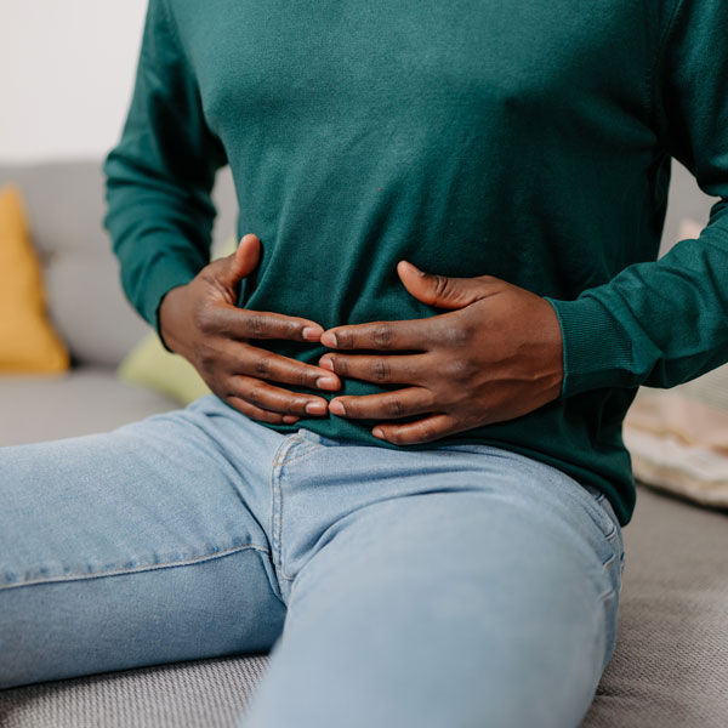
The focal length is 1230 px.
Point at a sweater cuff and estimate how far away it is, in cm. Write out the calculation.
Pixel: (592, 346)
Edge pixels: (578, 299), (603, 386)
Span in the image = √((603 − 578)² + (386 − 299)²) = 91 px
Actual span ≈ 7.0 cm
Depth = focal length × actual span / span in the image = 1230 × 7.0 / 91 = 94.6 cm
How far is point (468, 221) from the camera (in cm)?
96.3
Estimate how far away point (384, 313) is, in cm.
98.4
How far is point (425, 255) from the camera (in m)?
0.973
